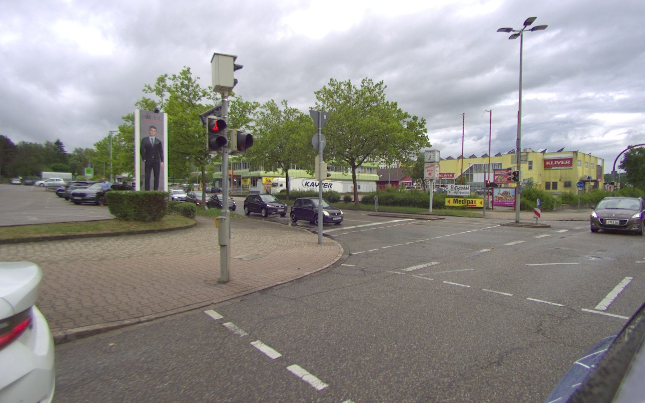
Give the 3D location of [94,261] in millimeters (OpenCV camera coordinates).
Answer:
(-4623, 1262, 6902)

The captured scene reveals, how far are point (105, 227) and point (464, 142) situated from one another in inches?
1202

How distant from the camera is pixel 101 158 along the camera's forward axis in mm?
61767

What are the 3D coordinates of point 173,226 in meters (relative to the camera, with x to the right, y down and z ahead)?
(-5.66, 1.08, 13.03)

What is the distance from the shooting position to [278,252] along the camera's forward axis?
30.6 ft

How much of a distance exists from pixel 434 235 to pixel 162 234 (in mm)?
10299

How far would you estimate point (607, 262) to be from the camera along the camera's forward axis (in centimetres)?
786

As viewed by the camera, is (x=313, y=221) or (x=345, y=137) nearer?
(x=313, y=221)

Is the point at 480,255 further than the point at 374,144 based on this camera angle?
No

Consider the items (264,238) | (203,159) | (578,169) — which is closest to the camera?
(264,238)

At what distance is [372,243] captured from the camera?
38.5 ft

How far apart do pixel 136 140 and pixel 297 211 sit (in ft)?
31.0

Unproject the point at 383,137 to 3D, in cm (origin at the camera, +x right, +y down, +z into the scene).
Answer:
(521, -467, 2677)

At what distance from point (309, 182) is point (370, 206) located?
3383cm

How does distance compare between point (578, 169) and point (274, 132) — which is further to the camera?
point (578, 169)

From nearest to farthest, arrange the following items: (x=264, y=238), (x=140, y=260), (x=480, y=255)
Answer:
(x=140, y=260) < (x=480, y=255) < (x=264, y=238)

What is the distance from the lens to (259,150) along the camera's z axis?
38640mm

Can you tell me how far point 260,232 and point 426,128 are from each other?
70.8ft

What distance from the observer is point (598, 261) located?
794 cm

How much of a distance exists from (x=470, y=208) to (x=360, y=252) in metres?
24.5

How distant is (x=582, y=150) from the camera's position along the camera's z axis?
78.7 meters

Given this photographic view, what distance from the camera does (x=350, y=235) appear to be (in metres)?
14.6

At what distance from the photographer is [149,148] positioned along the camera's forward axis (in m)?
17.9
